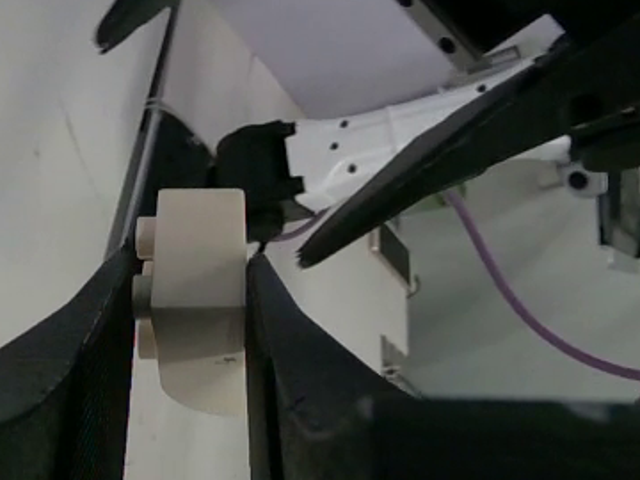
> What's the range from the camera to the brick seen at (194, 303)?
The camera sees the brick seen at (194, 303) at a depth of 13.6 centimeters.
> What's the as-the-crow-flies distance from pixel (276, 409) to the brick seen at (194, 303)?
distance from pixel (276, 409) to the brick seen at (194, 303) is roughly 6.9 centimeters
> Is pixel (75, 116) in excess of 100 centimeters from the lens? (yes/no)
no
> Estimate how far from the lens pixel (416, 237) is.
Seen from the camera, pixel (416, 237) lies at a depth of 128.8 centimeters.
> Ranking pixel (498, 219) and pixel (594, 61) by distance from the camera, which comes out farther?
Given pixel (498, 219) and pixel (594, 61), the farther one from the lens is pixel (498, 219).
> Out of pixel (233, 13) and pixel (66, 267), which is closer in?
Of the two, pixel (233, 13) and pixel (66, 267), the one nearest the camera is pixel (66, 267).
